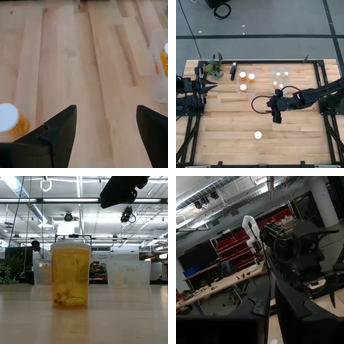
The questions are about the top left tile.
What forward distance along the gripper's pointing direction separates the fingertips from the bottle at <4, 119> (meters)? Roughly 0.100 meters.
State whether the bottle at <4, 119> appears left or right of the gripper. left
